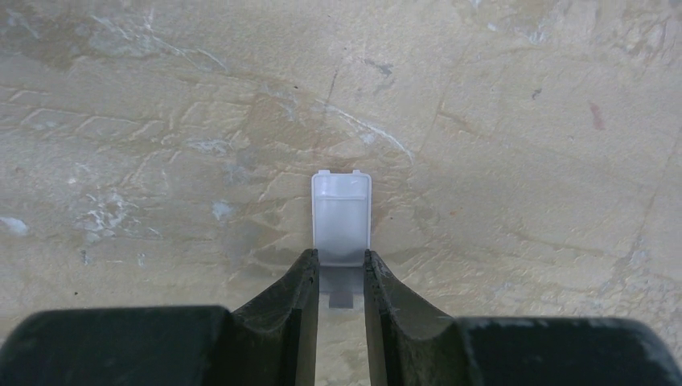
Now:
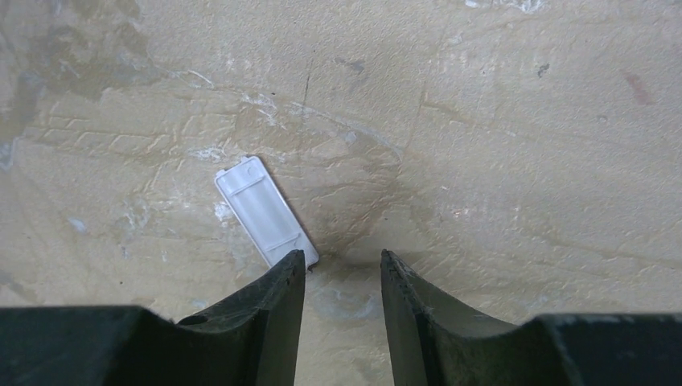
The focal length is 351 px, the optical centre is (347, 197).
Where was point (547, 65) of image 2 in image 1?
[540, 90]
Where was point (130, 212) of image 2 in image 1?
[99, 210]
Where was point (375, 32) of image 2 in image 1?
[406, 39]
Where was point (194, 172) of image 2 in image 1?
[191, 165]
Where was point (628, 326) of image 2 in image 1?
on the gripper
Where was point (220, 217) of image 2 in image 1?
[218, 216]
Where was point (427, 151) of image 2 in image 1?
[436, 156]
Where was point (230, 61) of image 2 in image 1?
[251, 46]
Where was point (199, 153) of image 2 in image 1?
[201, 145]
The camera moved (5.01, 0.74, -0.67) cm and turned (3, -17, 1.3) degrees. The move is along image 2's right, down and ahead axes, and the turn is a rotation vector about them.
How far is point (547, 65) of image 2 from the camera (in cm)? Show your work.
In image 1: (540, 90)
Lens distortion: small
Without the rotation = (540, 90) rotated by (-3, 17, -1.3) degrees = (699, 79)
Disparity in x = 699 - 547 = 152 px
Pixels from centre = 699 - 347 = 352 px
Depth = (focal length * move right - pixels from centre * move ahead) / disparity = (351 * 5.01 - 352 * (-0.67)) / 152 = (1758.51 - (-235.84)) / 152 = 1994.35 / 152 = 13.1 cm
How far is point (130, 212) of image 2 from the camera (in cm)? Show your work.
In image 1: (99, 210)
Lens distortion: small
Without the rotation = (99, 210) rotated by (-3, 17, -1.3) degrees = (231, 229)
Disparity in x = 231 - 130 = 101 px
Pixels from centre = 231 - 347 = -116 px
Depth = (focal length * move right - pixels from centre * move ahead) / disparity = (351 * 5.01 - (-116) * (-0.67)) / 101 = (1758.51 - 77.72) / 101 = 1680.79 / 101 = 16.6 cm
